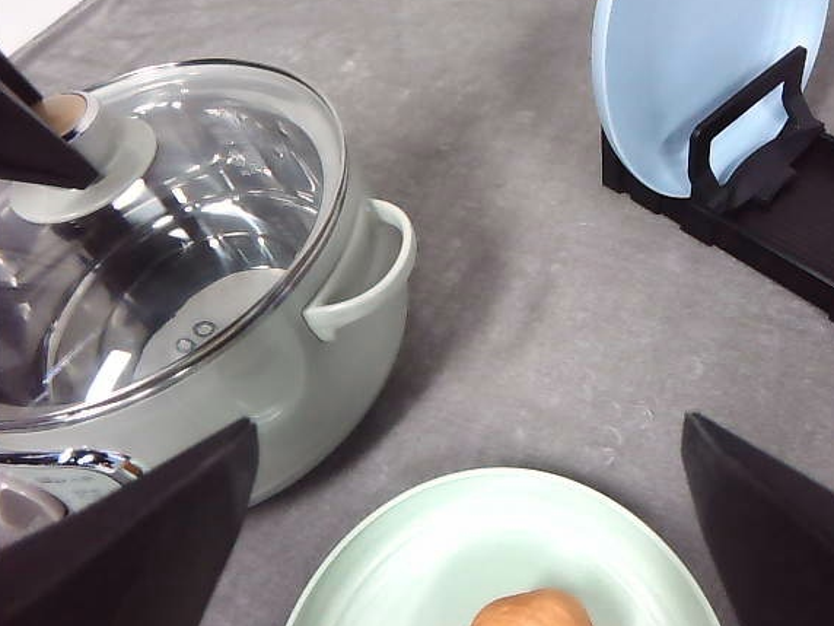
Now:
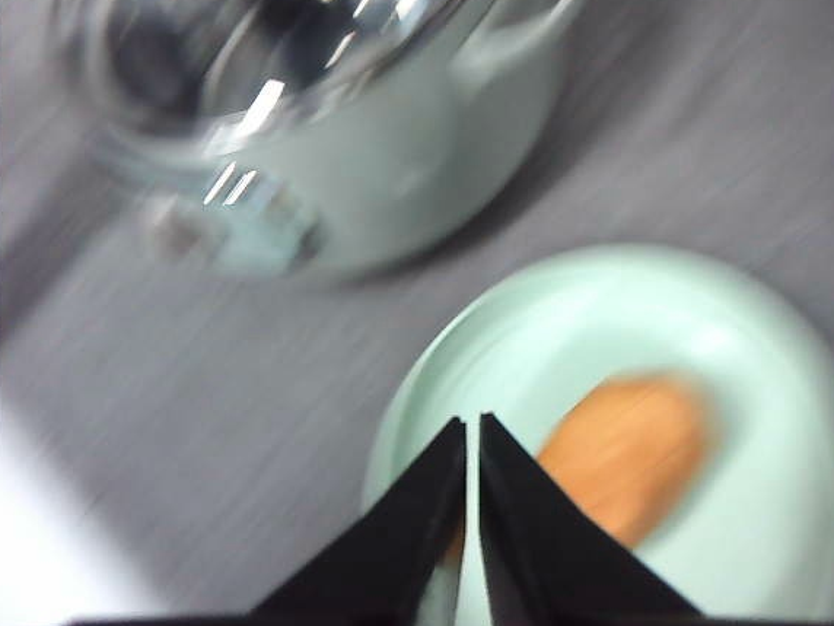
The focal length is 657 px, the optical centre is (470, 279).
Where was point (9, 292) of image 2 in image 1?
out of view
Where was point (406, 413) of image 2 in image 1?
out of view
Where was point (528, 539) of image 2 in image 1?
on the gripper
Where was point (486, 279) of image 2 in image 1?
[363, 499]
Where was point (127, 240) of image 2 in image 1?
out of view
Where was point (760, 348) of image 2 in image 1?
[627, 545]
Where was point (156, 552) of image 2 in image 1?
out of view
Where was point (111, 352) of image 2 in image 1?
out of view
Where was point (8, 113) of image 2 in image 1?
out of view
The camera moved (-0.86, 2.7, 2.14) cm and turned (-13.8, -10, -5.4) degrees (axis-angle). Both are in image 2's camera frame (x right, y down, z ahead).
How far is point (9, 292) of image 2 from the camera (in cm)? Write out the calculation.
Same point in image 1: out of view, so can't triangulate
Depth by eye: about 45.6 cm
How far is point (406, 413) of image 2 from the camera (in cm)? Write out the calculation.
Same point in image 1: out of view, so can't triangulate
Depth by eye: about 31.8 cm
